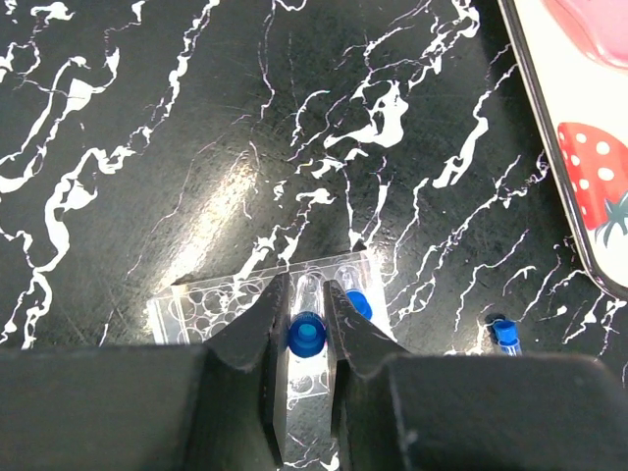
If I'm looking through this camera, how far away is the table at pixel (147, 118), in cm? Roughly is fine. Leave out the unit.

23

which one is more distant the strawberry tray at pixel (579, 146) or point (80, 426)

strawberry tray at pixel (579, 146)

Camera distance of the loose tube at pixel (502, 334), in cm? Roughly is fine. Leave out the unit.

25

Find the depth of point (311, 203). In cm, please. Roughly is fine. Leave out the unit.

24

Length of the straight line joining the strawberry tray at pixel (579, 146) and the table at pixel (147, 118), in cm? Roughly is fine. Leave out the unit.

27

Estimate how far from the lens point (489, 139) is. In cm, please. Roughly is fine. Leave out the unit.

24

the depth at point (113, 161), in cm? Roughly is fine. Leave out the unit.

23

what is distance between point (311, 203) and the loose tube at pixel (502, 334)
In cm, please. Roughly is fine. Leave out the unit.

15

